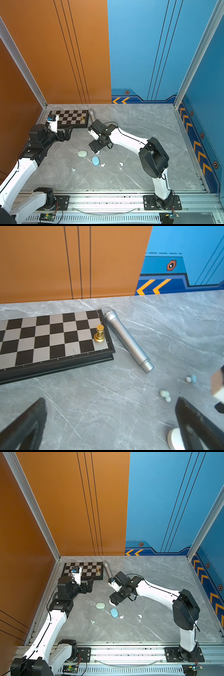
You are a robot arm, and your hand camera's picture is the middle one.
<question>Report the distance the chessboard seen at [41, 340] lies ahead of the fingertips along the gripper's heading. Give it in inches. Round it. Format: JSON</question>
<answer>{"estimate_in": 9}</answer>
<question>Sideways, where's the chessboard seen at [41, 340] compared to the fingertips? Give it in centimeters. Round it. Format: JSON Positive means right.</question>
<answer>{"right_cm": -17}</answer>
